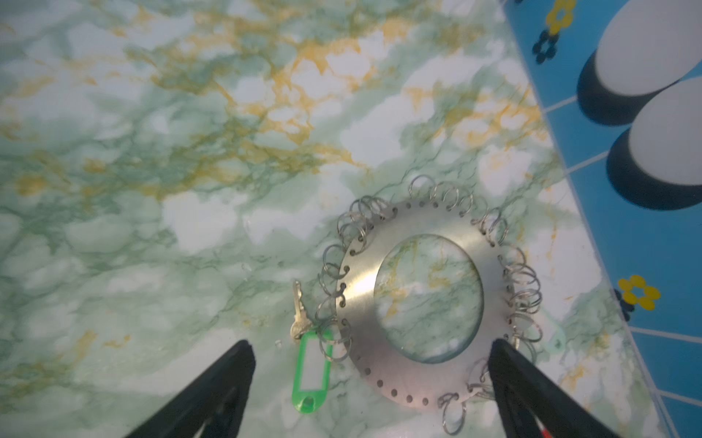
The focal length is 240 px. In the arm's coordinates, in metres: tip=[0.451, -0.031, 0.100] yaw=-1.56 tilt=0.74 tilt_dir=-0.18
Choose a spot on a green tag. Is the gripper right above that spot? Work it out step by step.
Green tag: at (310, 384)
Where the gripper would land: (347, 319)
Gap right in the picture ≈ -0.023 m
Gap up in the picture ≈ -0.038 m
Picture right, in the arm's axes = (cos(yaw), sin(yaw)) = (cos(-1.56), sin(-1.56)) = (0.011, -1.000)
Picture up, in the arm's axes = (-sin(yaw), cos(yaw)) = (1.000, 0.011)
Move = gap right · picture right + gap up · picture up = -0.023 · (0.011, -1.000) + (-0.038) · (1.000, 0.011) = (-0.038, 0.023) m
Goal = tip + move = (0.451, -0.031) + (-0.038, 0.023) = (0.413, -0.008) m
Distance to move = √((-0.038)² + 0.023²) = 0.044 m
Lined up (within 0.02 m)? 0.044 ≥ 0.02, so no
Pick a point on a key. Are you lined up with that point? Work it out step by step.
Key: at (303, 324)
Where the gripper would land: (347, 319)
Gap right in the picture ≈ -0.030 m
Gap up in the picture ≈ -0.003 m
Picture right, in the arm's axes = (cos(yaw), sin(yaw)) = (cos(-1.56), sin(-1.56)) = (0.011, -1.000)
Picture up, in the arm's axes = (-sin(yaw), cos(yaw)) = (1.000, 0.011)
Move = gap right · picture right + gap up · picture up = -0.030 · (0.011, -1.000) + (-0.003) · (1.000, 0.011) = (-0.003, 0.030) m
Goal = tip + move = (0.451, -0.031) + (-0.003, 0.030) = (0.448, -0.001) m
Distance to move = √((-0.003)² + 0.030²) = 0.030 m
Lined up (within 0.02 m)? 0.030 ≥ 0.02, so no
